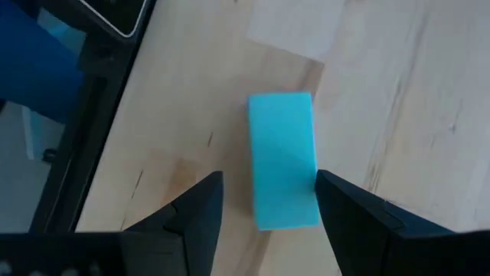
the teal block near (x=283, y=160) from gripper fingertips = 1.0 cm
